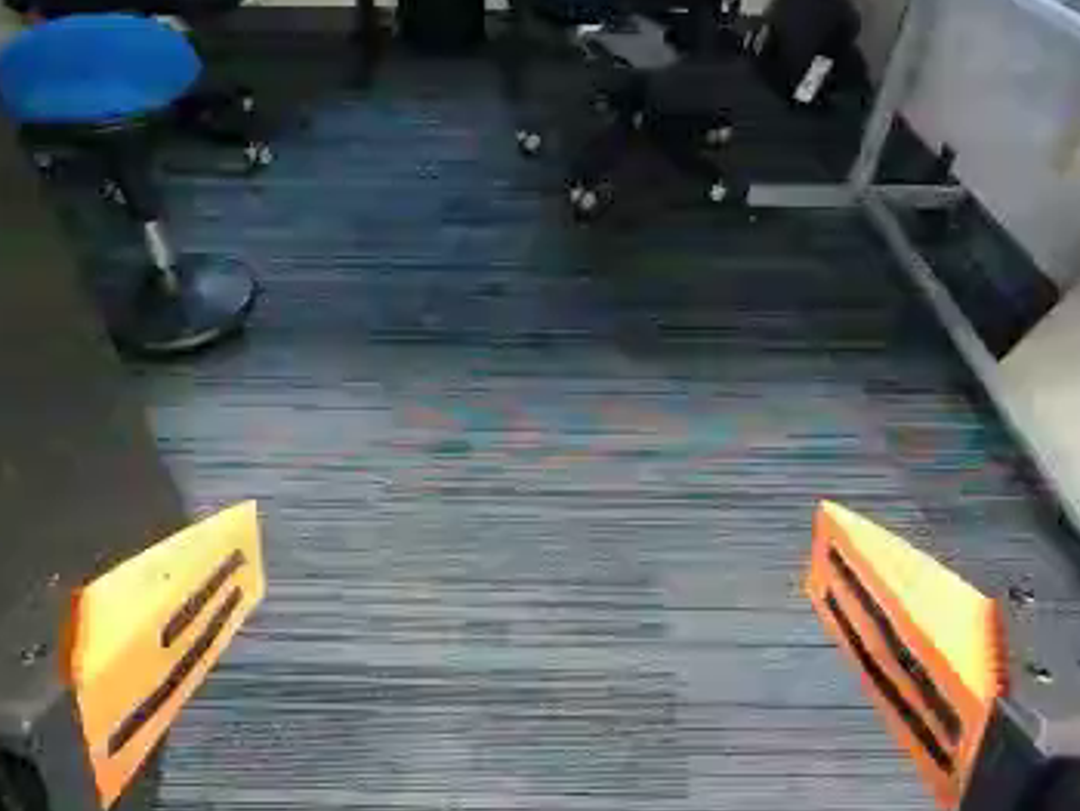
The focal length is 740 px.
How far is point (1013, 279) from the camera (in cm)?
162.6
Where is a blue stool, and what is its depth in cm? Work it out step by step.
Pixel: (91, 81)
Edges: (71, 17), (219, 336)
Span in the image = √((219 - 71)² + (336 - 17)²) = 352 px
Physical span ≈ 58.7 cm
Distance = focal length × physical span / span in the image = 740 × 58.7 / 352 = 123.4 cm
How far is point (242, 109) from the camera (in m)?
2.30
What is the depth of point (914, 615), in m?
0.14
